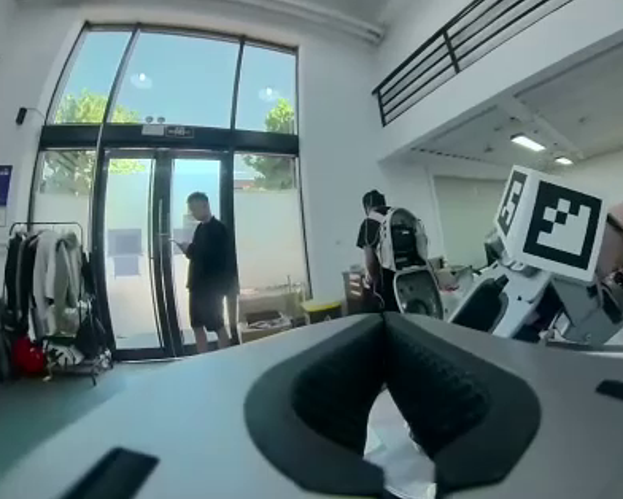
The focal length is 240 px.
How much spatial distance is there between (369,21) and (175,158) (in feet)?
16.309

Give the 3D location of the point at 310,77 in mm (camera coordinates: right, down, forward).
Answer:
(-189, -3256, 3938)

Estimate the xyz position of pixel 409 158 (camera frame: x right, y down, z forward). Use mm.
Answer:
(2051, -1953, 4587)

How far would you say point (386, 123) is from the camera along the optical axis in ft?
13.737

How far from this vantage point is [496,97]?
6.733ft

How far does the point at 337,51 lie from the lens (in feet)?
13.353

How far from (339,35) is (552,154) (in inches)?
258.20

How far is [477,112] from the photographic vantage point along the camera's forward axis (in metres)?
2.429

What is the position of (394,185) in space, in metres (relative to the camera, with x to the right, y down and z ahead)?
(1.641, -1.275, 4.473)

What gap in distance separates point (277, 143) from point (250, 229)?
60.13 inches

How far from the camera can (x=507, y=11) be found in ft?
4.854

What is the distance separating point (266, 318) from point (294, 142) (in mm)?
2914

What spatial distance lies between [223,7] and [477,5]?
458.3 cm

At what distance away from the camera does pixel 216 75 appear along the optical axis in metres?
3.728

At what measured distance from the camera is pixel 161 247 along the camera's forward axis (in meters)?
3.525

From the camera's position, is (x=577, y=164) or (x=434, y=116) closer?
(x=434, y=116)

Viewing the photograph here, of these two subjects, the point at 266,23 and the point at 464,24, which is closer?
the point at 464,24

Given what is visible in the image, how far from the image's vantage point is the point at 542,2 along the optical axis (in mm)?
996

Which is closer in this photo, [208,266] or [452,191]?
[208,266]

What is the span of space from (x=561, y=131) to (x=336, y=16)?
563.0 centimetres

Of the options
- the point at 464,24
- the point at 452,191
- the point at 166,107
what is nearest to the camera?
the point at 464,24

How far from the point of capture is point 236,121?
3.858 metres

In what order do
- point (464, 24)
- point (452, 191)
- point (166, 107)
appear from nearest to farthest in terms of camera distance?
1. point (464, 24)
2. point (166, 107)
3. point (452, 191)
